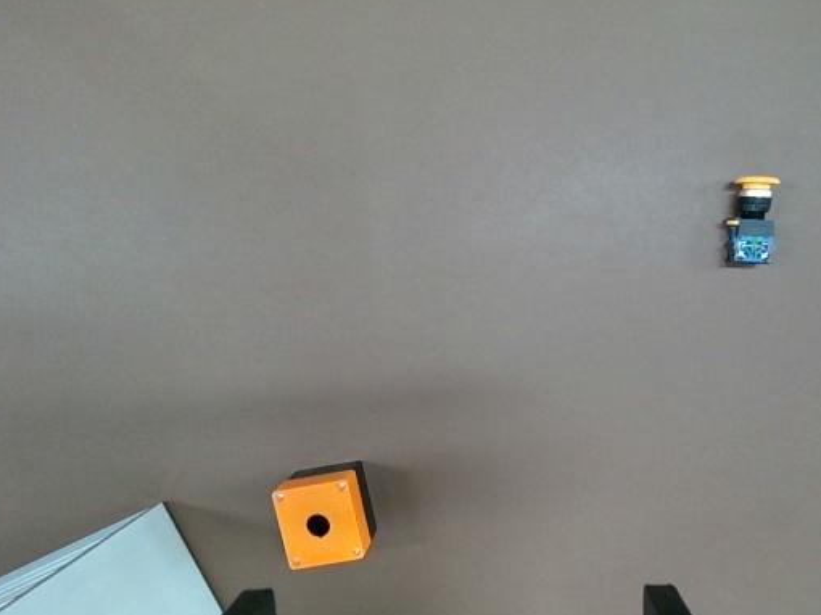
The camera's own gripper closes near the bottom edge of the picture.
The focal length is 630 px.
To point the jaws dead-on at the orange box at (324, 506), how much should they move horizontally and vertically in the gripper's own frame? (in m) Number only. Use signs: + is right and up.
-0.148, -0.111
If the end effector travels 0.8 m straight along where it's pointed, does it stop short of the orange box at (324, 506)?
No.
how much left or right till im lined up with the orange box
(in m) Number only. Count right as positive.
-0.148
